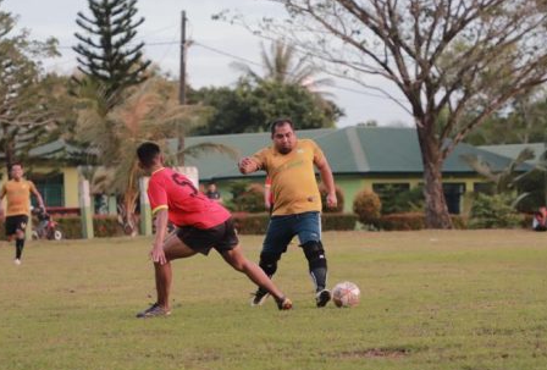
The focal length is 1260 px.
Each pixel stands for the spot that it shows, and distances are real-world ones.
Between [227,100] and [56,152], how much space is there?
761 inches

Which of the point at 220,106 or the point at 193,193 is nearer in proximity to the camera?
the point at 193,193

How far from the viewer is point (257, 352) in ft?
28.1

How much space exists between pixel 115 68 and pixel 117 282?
114ft

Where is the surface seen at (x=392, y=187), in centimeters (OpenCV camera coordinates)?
(543, 11, 5727)

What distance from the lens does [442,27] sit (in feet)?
140

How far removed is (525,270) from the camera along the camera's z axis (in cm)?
1740

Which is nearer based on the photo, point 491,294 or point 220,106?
point 491,294

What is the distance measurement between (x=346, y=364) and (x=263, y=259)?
16.4 feet

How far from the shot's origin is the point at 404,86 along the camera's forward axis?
44.3 m

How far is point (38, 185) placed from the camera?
59.4 m

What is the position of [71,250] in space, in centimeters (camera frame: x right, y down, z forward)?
(-515, 168, 3213)

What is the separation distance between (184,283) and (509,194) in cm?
3814

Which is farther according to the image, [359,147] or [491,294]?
[359,147]

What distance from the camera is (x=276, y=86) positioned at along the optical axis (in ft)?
245

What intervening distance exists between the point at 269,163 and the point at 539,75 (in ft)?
110

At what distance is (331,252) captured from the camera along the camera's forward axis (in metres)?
27.2

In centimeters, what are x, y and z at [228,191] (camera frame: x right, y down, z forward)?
(-211, 29, 5958)

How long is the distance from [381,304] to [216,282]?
4910 millimetres

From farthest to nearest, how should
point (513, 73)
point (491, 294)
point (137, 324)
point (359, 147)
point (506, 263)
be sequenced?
point (359, 147), point (513, 73), point (506, 263), point (491, 294), point (137, 324)

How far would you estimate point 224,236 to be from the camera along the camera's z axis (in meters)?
11.5

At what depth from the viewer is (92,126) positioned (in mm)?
45118

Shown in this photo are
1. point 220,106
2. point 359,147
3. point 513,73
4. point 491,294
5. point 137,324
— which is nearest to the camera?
point 137,324
